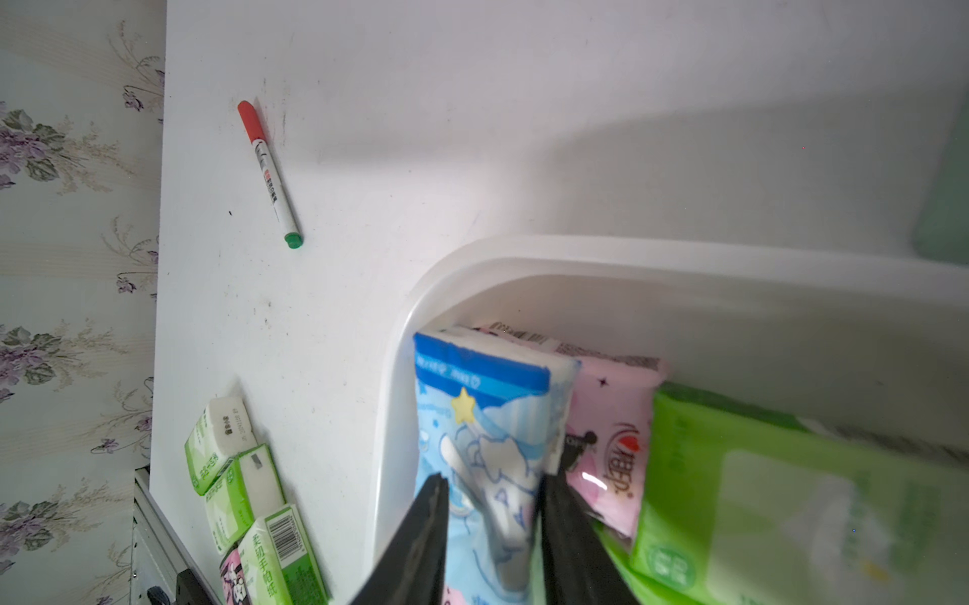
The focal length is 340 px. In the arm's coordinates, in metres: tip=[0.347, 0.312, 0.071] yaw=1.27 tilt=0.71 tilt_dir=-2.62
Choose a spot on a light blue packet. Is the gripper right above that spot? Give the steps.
Light blue packet: pixel (488, 413)
Going straight down, the gripper lands at: (486, 494)
Error right in the picture ≈ 0.006 m
Error up in the picture ≈ 0.025 m
Picture right, in the arm's axes = (cos(yaw), sin(yaw)) = (cos(1.27), sin(1.27)) = (0.296, 0.955)
Picture up, in the arm's axes = (-sin(yaw), cos(yaw)) = (-0.955, 0.296)
Move = error right * picture right + error up * picture up = 0.006 * (0.296, 0.955) + 0.025 * (-0.955, 0.296) = (-0.022, 0.013) m
Goal = tip + move = (0.347, 0.312) + (-0.022, 0.013) = (0.325, 0.325) m
Distance to move = sqrt((-0.022)^2 + 0.013^2) = 0.026 m
Lined up (within 0.02 m)? 0.026 >= 0.02, so no
